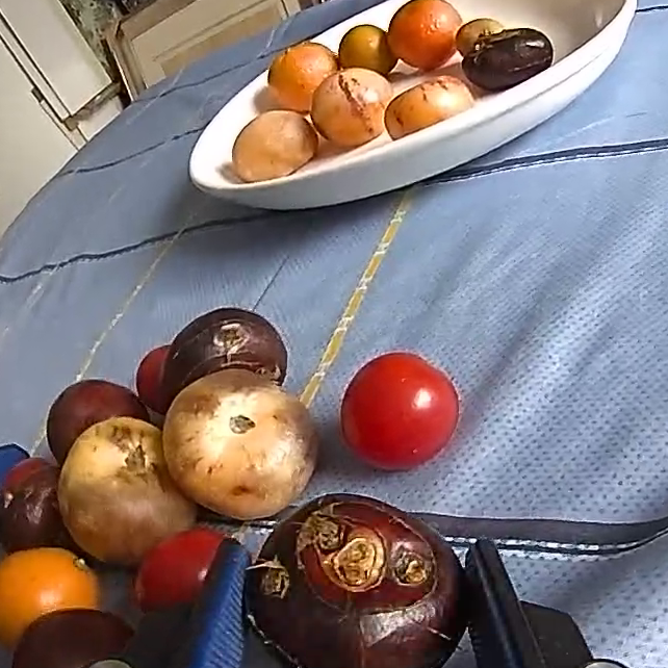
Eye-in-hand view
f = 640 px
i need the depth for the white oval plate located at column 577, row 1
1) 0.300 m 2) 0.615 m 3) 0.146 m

1) 0.300 m

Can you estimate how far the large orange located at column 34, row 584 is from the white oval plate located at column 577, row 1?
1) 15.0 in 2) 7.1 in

1) 15.0 in

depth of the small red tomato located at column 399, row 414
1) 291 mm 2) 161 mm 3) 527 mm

2) 161 mm

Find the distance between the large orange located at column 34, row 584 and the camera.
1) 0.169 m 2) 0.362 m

1) 0.169 m

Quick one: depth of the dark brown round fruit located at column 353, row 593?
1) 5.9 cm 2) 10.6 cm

2) 10.6 cm

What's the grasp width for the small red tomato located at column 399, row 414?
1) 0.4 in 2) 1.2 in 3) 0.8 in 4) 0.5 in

2) 1.2 in

